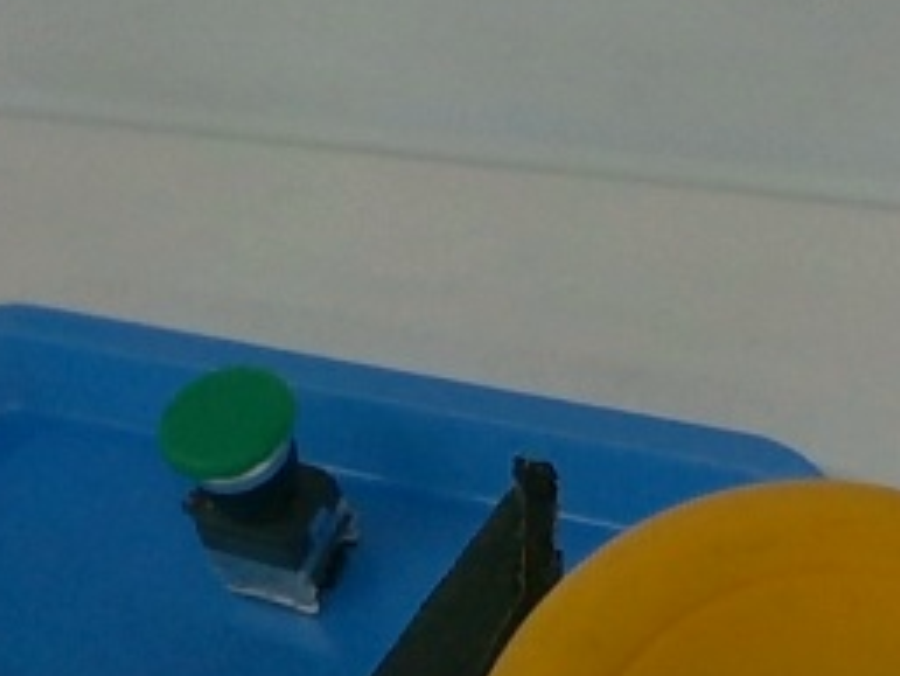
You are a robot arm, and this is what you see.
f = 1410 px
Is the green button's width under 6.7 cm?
yes
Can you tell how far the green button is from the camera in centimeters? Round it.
roughly 38 cm
